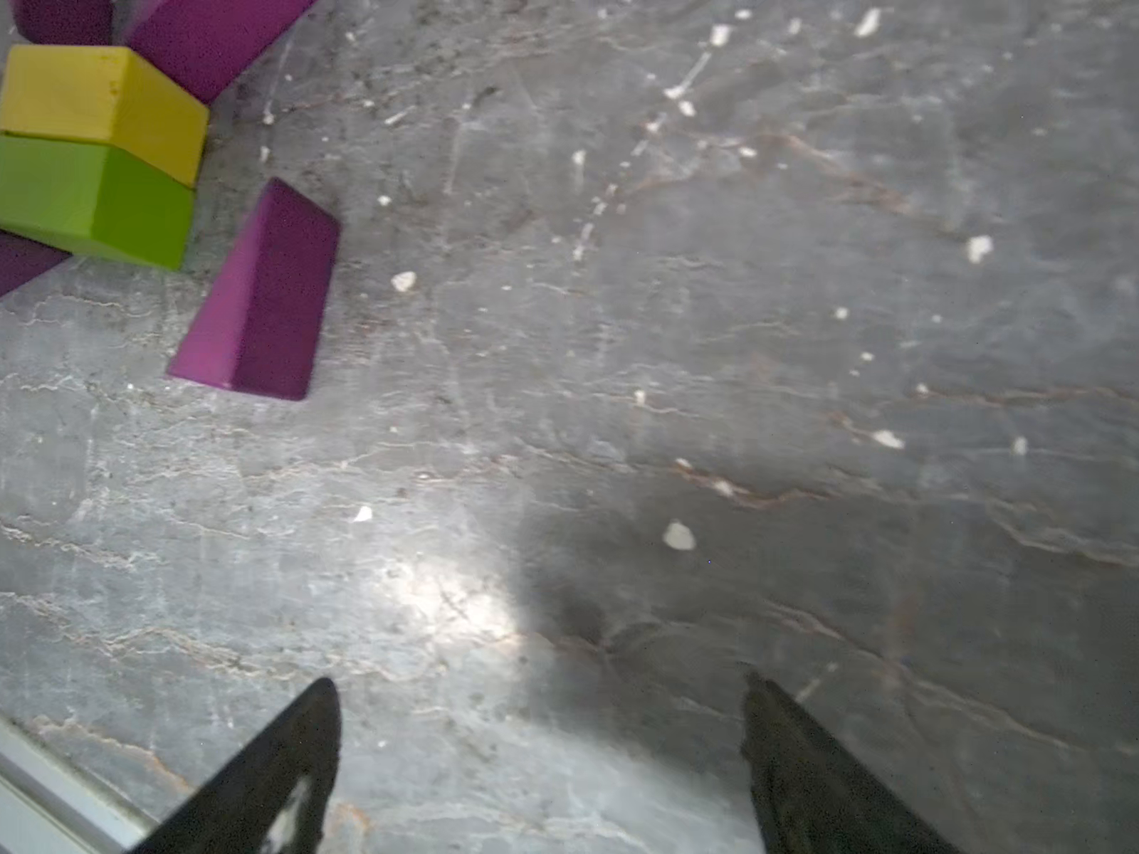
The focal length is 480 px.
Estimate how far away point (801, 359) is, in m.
0.125
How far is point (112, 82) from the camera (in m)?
0.152
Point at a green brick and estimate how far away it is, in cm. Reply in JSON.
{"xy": [79, 197], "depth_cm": 15.3}
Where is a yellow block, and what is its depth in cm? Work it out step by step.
Location: (74, 93)
Edges: (95, 141), (122, 47)
Size in the image = √((122 − 95)² + (141 − 47)²) = 98 px
True size ≈ 2.9 cm
Distance = focal length × true size ÷ size in the image = 480 × 2.9 ÷ 98 = 14.2 cm
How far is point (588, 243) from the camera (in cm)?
14.1
